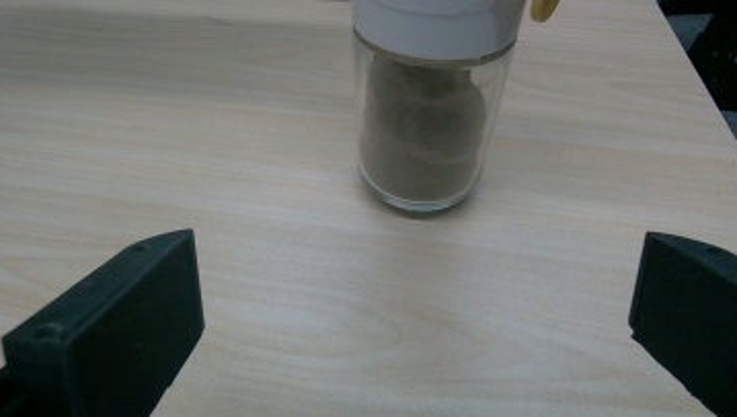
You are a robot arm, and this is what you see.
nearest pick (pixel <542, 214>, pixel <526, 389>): pixel <526, 389>
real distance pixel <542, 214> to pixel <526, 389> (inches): 3.1
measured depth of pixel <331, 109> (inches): 9.6
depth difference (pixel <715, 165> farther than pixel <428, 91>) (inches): 2.6
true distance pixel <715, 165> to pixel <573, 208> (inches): 3.2
